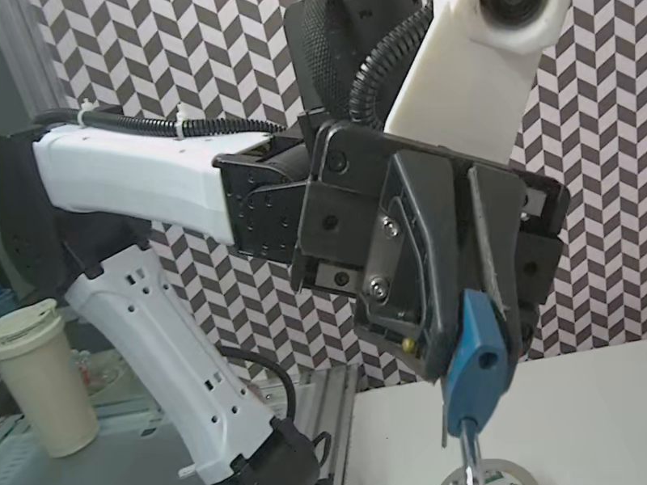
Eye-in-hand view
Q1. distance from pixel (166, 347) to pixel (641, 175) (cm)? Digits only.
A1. 60.5

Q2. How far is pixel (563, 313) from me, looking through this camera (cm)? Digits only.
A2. 74.9

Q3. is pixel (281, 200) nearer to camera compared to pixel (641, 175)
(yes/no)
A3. yes

